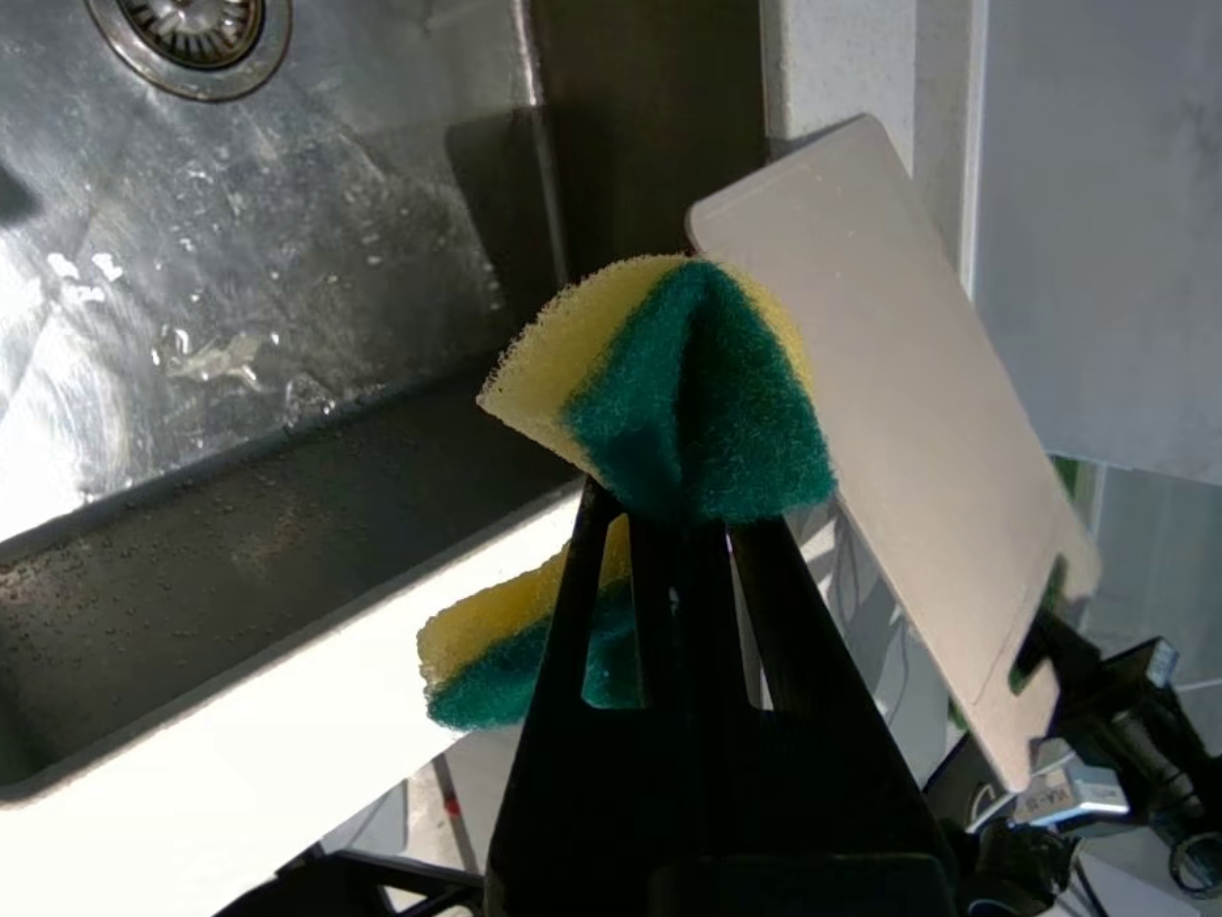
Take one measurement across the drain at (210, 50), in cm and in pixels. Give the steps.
True span: about 9.4 cm
Endpoints: (114, 50), (284, 50)
Span in the image = 284 - 114 = 170 px
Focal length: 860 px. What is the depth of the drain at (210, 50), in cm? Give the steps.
Distance = focal length * true span / span in the image = 860 * 9.4 / 170 = 47.6 cm
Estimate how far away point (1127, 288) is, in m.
0.57
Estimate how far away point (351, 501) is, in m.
0.49
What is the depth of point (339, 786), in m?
0.41
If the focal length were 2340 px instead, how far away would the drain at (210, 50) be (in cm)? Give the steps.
Distance = focal length * true span / span in the image = 2340 * 9.4 / 170 = 129.4 cm
